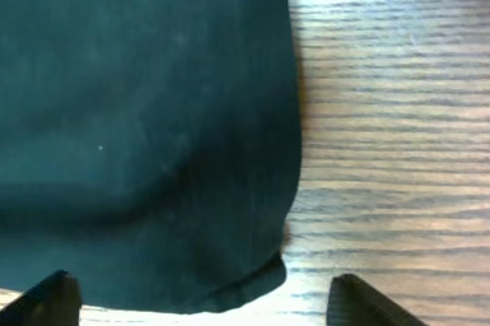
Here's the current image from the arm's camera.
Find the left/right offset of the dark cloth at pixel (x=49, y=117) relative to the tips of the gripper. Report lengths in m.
0.068 meters left
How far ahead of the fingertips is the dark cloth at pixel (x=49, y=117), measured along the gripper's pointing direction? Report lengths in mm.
98 millimeters
